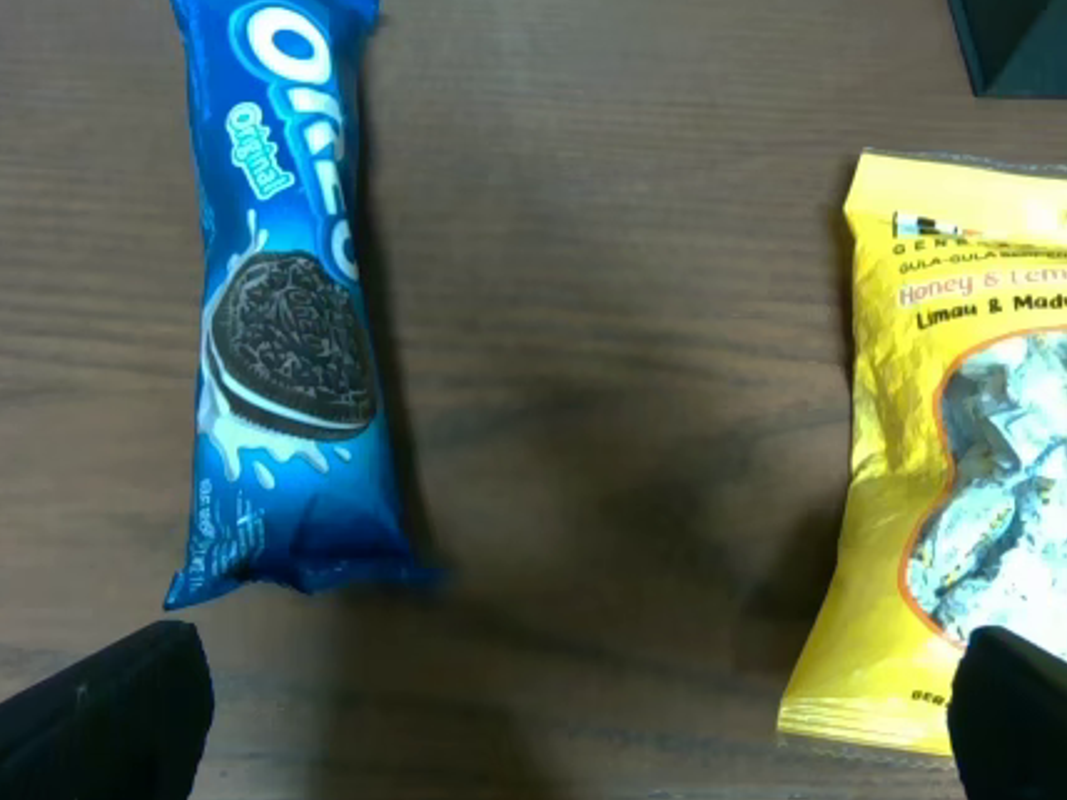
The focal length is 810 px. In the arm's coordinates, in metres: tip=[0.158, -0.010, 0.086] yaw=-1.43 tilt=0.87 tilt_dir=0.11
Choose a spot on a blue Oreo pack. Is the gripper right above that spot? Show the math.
Blue Oreo pack: at (295, 479)
Going straight down, the gripper lands at: (548, 698)
Offset right in the image ≈ -0.052 m
Offset up in the image ≈ 0.039 m
Image right, in the arm's axes = (cos(yaw), sin(yaw)) = (cos(-1.43), sin(-1.43)) = (0.140, -0.990)
Image up, in the arm's axes = (-sin(yaw), cos(yaw)) = (0.990, 0.140)
Move = offset right × image right + offset up × image up = -0.052 × (0.140, -0.990) + 0.039 × (0.990, 0.140) = (0.031, 0.057) m
Target = tip + move = (0.158, -0.010) + (0.031, 0.057) = (0.189, 0.047) m
Distance to move = √(0.031² + 0.057²) = 0.065 m
Lined up (within 0.02 m)? 0.065 ≥ 0.02, so no
